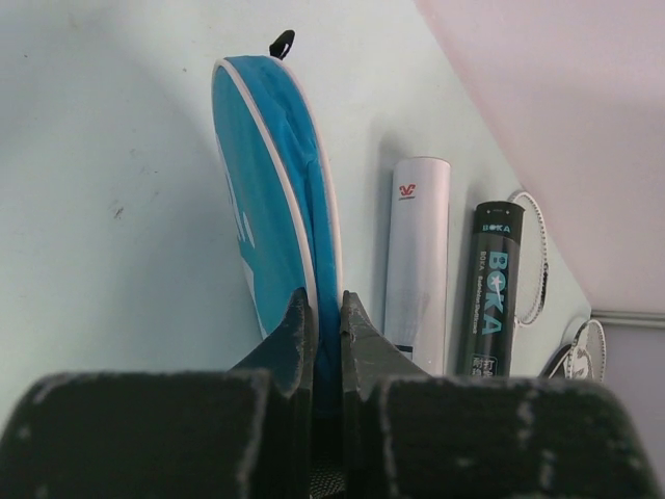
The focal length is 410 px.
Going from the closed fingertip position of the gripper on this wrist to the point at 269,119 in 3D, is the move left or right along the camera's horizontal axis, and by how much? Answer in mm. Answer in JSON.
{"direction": "left", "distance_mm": 21}

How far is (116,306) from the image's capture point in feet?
0.918

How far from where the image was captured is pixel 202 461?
0.030 m

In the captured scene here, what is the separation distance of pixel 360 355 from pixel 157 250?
0.254 meters

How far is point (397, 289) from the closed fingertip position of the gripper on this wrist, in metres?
0.299

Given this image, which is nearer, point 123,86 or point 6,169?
point 6,169

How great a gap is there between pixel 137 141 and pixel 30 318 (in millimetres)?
137

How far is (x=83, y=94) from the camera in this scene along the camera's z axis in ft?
0.892

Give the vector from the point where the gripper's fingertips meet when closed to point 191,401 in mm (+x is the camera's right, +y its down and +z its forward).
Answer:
(-10, -5, -116)

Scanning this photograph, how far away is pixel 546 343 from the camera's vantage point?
30.35 inches

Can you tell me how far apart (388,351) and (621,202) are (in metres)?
0.769

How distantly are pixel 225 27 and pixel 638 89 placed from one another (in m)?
0.523

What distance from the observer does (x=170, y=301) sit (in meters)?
0.305

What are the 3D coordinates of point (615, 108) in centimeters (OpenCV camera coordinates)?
(38.8, -20.0, 55.7)

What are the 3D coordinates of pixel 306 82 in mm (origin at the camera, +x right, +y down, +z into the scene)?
(-30, -170, 404)

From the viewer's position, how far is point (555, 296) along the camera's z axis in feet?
2.674

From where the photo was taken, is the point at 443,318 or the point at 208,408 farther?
the point at 443,318

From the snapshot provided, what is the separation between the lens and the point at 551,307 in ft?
2.610

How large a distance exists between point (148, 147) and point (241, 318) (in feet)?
0.502

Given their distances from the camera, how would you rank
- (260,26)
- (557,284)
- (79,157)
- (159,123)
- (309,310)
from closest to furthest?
(309,310) < (79,157) < (159,123) < (260,26) < (557,284)

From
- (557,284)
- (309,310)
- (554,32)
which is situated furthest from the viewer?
(557,284)

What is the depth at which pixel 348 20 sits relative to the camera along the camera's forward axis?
1.473 feet

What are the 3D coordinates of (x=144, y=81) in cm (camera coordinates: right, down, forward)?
(-14.2, -12.7, 29.9)

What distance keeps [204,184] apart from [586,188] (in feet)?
2.136

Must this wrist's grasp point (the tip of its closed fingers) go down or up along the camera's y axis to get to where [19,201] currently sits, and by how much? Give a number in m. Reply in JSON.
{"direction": "up", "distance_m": 0.049}

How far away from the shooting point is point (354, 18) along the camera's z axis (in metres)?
0.456

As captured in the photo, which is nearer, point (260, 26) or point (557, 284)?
point (260, 26)
